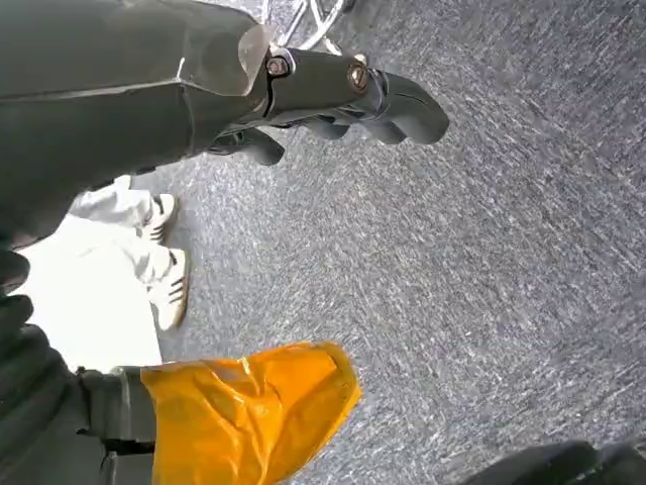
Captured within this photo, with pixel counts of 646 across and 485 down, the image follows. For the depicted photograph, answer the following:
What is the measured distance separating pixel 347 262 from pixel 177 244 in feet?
2.718

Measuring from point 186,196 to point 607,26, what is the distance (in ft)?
4.133

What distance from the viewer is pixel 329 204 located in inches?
36.74

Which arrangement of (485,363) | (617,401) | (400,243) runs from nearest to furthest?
1. (617,401)
2. (485,363)
3. (400,243)

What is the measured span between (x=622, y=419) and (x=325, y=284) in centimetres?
55.4

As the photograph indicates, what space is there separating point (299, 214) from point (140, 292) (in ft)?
2.881

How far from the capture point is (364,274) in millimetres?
831

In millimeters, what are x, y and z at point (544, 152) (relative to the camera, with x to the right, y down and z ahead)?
(315, -128, 604)

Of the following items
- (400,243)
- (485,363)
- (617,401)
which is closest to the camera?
(617,401)

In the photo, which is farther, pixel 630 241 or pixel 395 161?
pixel 395 161

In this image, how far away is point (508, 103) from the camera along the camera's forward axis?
65.7cm

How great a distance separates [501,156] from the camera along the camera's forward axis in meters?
0.653

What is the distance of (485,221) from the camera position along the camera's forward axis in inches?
25.96

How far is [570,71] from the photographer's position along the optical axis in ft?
1.942

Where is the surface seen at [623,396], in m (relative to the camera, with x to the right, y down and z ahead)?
(0.356, 0.182, 0.497)

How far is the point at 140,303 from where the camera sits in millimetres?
1563

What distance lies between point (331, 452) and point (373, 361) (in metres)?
0.209

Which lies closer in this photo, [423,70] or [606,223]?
[606,223]

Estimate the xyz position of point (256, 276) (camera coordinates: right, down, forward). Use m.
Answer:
(-0.166, 0.086, 1.099)

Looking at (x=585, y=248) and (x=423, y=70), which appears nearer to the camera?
(x=585, y=248)

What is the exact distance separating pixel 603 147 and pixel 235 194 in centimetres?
92.6

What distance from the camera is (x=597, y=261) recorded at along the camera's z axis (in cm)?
53.6

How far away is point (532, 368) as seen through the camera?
57.8 cm
